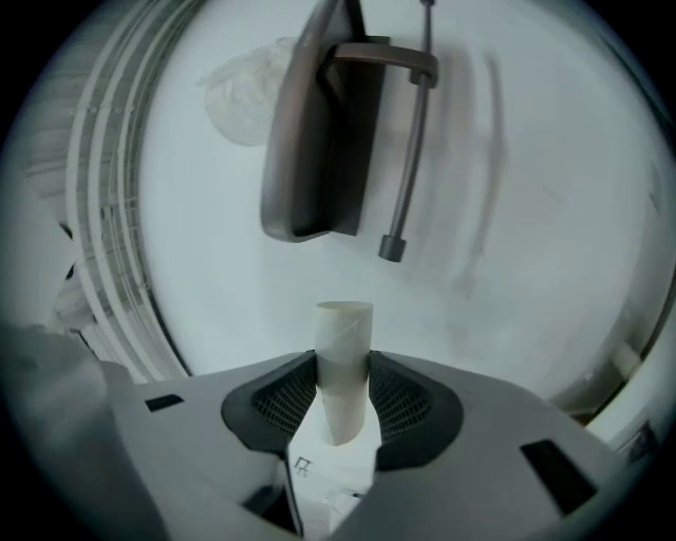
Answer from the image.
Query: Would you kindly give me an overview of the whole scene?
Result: A gripper with dark textured pads is holding a pale cylindrical object above a white surface. Ahead of it is a dark grey holder-like object with a curved arm and a thin rod, and a crumpled translucent item lies beside it. The view is rounded and dark at the corners, as if seen through a wide-angle lens.
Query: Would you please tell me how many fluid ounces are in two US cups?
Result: There are 16 US fluid ounces in two US cups.
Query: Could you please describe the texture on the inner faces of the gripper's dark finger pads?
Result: The dark finger pads have a fine mesh-like or grid texture.
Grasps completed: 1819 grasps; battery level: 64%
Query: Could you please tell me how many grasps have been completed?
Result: 1819 grasps have been completed.
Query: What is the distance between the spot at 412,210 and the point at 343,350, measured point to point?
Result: 14.2 centimeters
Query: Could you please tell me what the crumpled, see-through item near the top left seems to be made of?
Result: It seems to be made of thin, translucent plastic.
